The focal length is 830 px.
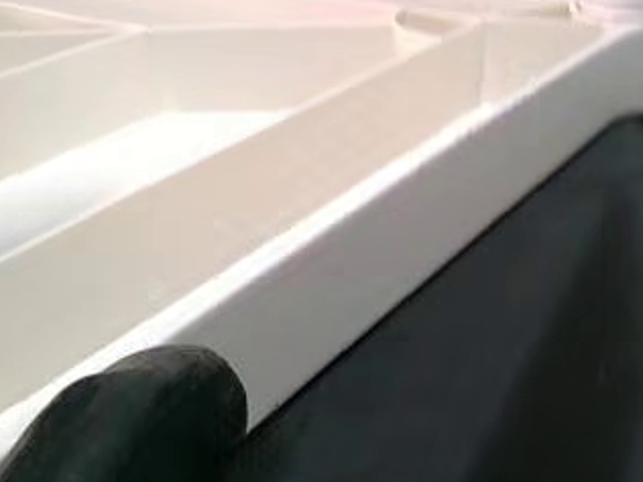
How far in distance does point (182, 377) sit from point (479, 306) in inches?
5.46

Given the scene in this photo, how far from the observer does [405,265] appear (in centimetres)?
20.9

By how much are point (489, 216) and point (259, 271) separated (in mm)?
98

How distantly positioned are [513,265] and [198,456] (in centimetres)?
15.8

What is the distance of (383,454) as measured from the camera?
0.170m

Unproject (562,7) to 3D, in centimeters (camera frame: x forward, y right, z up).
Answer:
(31.2, 9.2, 8.9)

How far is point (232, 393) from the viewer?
10.1 cm

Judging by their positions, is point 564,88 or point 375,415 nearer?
point 375,415

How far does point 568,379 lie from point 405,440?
0.042 metres

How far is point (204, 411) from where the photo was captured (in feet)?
0.296

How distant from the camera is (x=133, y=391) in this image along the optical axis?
3.22 inches

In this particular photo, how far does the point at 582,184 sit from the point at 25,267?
182 mm

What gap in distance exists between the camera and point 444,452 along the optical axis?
0.169m

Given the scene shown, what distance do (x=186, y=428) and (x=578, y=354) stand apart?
0.433 ft

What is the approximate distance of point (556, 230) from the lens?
0.245 m

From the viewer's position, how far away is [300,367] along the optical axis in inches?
7.25

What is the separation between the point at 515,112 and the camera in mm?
223

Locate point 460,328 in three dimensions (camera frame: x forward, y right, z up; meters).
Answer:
(0.206, 0.036, -0.022)

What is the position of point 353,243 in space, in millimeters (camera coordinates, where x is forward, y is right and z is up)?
(186, 7, -1)
